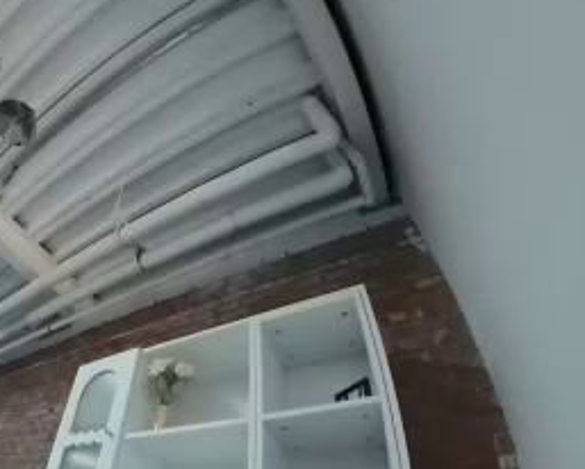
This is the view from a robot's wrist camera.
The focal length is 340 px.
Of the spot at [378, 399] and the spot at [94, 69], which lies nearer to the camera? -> the spot at [378, 399]
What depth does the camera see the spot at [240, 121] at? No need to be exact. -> ~1.8 m
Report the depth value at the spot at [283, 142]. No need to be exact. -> ~1.9 m
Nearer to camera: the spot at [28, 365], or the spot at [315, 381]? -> the spot at [315, 381]
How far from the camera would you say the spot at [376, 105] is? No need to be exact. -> ~1.6 m
